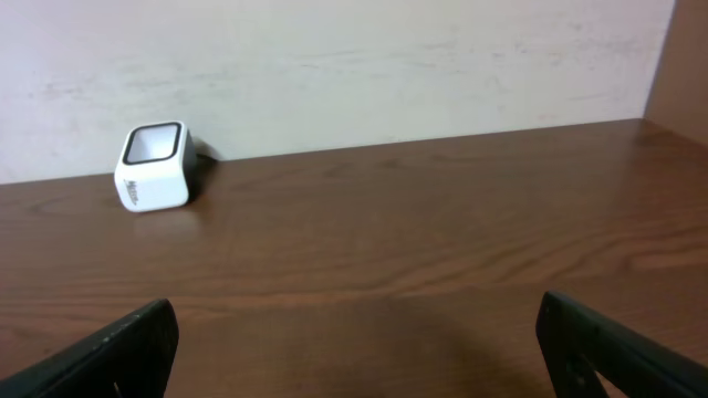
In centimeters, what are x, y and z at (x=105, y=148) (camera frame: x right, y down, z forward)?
(-40.6, -8.1, 58.9)

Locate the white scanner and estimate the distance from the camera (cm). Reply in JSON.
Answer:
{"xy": [155, 167], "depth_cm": 45.5}

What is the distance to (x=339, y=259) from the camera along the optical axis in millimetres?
366

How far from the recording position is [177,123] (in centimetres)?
51.5

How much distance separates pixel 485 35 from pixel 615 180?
10.70 inches

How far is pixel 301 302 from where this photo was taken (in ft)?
1.055

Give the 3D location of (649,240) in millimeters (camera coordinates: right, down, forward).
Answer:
(295, 42, 350)

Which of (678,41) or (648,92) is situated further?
(648,92)

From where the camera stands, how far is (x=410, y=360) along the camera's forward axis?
10.33 inches

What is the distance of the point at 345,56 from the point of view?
1.759 feet

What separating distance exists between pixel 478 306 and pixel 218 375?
0.212 meters

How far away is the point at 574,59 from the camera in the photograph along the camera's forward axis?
0.560m

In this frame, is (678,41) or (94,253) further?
(678,41)

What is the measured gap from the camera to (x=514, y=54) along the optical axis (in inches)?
21.66

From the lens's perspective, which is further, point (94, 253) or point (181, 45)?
point (181, 45)

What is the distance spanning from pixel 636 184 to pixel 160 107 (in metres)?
0.673

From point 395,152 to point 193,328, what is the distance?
39.0cm

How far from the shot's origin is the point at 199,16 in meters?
0.495
